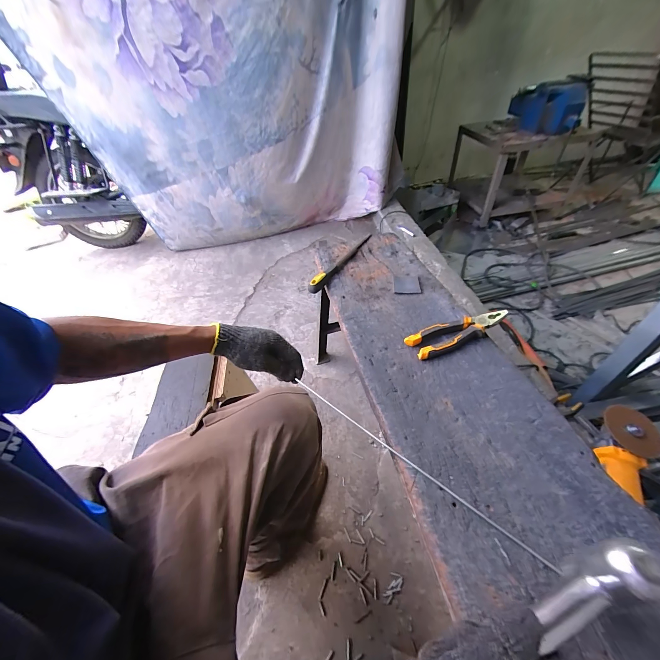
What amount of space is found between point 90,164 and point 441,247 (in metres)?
2.100

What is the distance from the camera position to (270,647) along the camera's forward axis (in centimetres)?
56.1

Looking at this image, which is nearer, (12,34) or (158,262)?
(12,34)

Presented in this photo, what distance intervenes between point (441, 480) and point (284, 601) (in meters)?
0.502

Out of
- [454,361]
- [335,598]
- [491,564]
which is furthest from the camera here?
[335,598]

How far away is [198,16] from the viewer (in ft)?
3.151

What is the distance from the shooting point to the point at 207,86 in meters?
1.104

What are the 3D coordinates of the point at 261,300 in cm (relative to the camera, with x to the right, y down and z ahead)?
(-32.4, -14.1, 136.9)

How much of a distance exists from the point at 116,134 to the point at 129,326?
1.332 metres

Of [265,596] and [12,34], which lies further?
[12,34]

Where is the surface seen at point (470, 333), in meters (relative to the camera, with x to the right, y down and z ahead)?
(0.252, 0.007, 0.519)

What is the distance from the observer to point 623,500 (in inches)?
13.32

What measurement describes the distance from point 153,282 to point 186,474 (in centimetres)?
151.5

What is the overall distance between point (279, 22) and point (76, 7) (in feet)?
2.129

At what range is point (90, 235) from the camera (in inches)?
72.63

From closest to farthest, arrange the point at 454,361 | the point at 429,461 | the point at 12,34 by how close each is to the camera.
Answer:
1. the point at 429,461
2. the point at 454,361
3. the point at 12,34

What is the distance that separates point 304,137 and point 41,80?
3.351 ft

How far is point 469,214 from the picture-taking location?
215.5 centimetres

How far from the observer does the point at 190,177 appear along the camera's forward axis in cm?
134.4

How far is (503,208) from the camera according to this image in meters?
2.015

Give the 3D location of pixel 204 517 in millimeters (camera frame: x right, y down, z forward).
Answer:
(-142, 212, 326)

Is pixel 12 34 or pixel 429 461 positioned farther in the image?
pixel 12 34

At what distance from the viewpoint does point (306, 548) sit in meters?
0.669
